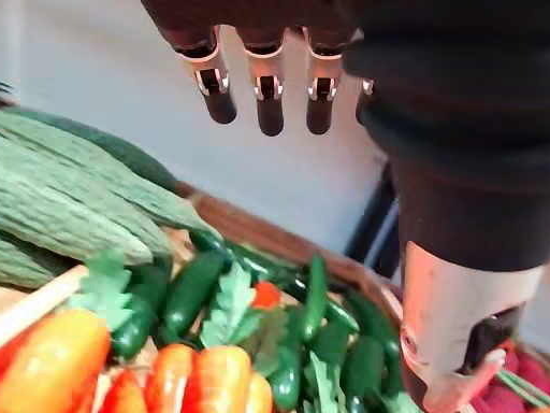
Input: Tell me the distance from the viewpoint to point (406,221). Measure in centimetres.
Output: Roughly 7.6 cm from the viewpoint.
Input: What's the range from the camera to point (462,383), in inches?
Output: 3.4 in, roughly.
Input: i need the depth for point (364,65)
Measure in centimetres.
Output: About 6.2 cm from the camera.
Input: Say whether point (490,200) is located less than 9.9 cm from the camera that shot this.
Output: Yes.
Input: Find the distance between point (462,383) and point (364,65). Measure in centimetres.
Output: Close to 8.8 cm.
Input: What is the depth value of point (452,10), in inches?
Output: It's about 1.8 in away.
